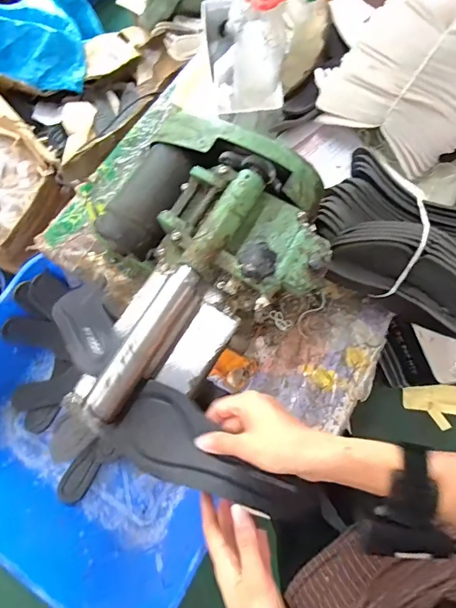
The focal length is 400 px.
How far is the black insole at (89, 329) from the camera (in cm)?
50.8
